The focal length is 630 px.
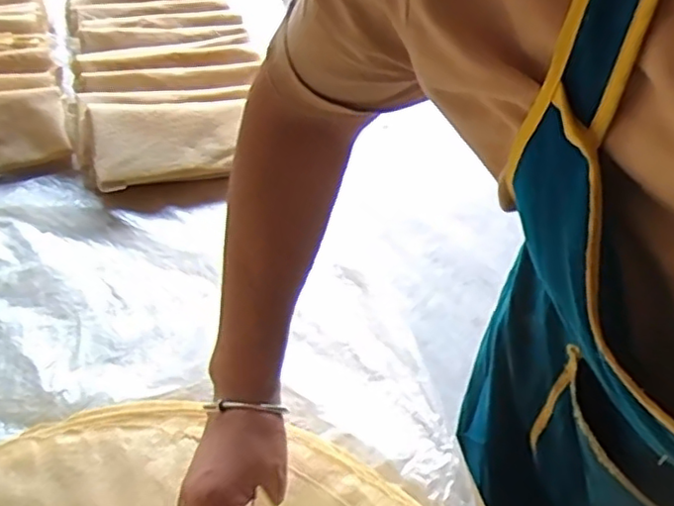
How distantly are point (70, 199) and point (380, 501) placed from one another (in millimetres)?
495

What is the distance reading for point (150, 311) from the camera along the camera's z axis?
0.64 m

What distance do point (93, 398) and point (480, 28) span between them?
1.498ft

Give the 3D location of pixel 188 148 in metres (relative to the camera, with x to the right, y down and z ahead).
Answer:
(-0.185, -0.131, 0.773)

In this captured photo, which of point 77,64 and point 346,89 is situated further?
point 77,64

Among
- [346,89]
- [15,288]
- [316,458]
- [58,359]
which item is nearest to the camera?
[346,89]

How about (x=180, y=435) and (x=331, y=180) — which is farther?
(x=180, y=435)

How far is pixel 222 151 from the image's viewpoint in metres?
0.79

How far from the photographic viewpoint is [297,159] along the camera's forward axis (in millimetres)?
425

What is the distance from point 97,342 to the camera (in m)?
0.60

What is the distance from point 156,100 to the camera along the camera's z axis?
0.82 metres

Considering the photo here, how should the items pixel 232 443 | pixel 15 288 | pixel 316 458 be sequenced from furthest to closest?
1. pixel 15 288
2. pixel 316 458
3. pixel 232 443

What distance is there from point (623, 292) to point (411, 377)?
0.35 m

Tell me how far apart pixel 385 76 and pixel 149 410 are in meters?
0.36

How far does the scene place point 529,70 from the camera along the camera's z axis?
0.26 m

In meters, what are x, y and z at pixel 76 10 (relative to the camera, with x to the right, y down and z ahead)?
(-0.422, -0.393, 0.991)

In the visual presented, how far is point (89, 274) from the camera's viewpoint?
0.67 meters

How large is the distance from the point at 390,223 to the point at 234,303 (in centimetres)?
145.7

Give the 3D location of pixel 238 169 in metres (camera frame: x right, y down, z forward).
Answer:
(-0.070, -0.058, 0.437)

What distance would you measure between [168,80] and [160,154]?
17.1 centimetres

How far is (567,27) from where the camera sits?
0.24 m

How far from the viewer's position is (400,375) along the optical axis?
0.60 metres

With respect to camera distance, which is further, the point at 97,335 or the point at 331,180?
the point at 97,335
